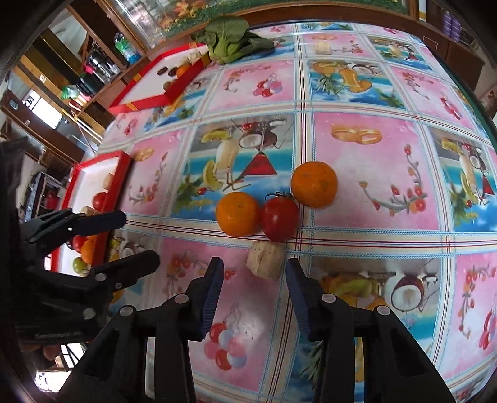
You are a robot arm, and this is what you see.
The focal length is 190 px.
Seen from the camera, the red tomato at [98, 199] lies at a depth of 8 inches.
